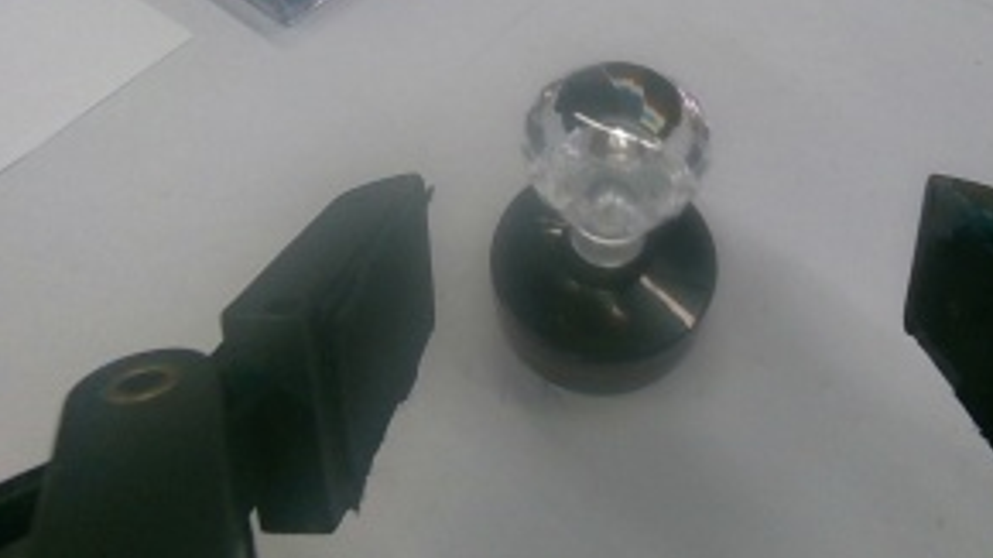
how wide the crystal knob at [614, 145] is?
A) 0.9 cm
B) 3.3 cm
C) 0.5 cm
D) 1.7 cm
B)
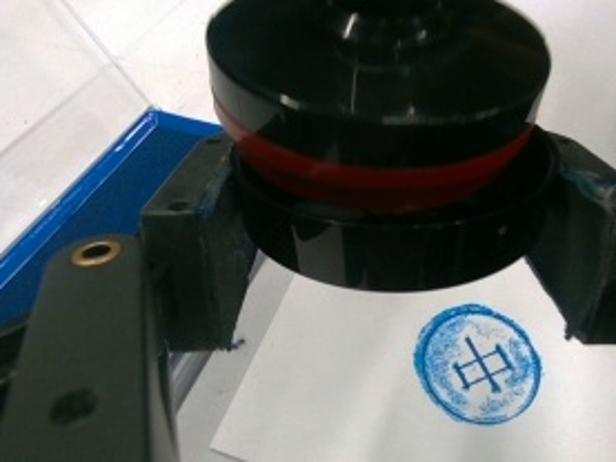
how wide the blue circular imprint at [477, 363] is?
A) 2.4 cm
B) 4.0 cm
B)
